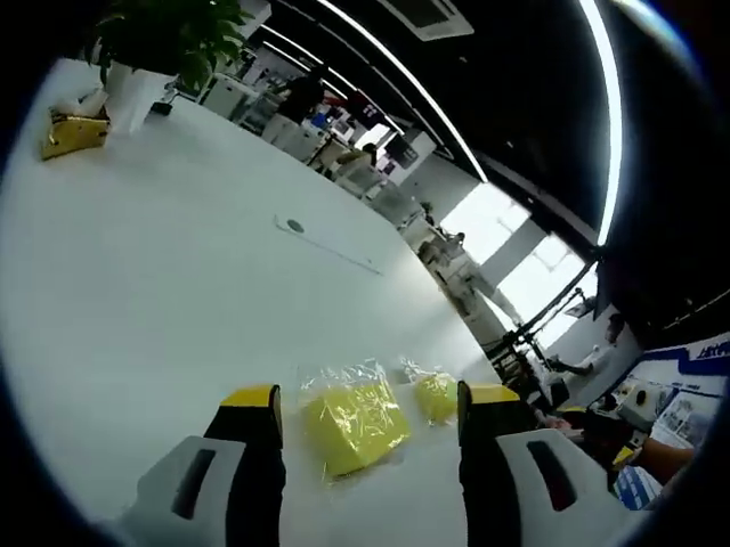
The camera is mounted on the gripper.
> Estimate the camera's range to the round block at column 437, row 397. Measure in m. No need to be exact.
In camera coordinates, the round block at column 437, row 397 has a depth of 0.30 m.
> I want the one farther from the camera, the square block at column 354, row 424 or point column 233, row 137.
Comparing how far the square block at column 354, row 424 and point column 233, row 137 are from the camera, the farther is point column 233, row 137.
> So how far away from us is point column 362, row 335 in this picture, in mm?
Seen from the camera, point column 362, row 335 lies at a depth of 352 mm.
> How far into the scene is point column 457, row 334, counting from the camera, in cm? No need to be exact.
Point column 457, row 334 has a depth from the camera of 69 cm.
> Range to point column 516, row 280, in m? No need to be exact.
Seen from the camera, point column 516, row 280 lies at a depth of 4.30 m.
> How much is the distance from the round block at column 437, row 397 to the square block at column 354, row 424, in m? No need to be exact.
The Euclidean distance from the round block at column 437, row 397 to the square block at column 354, row 424 measures 0.18 m.
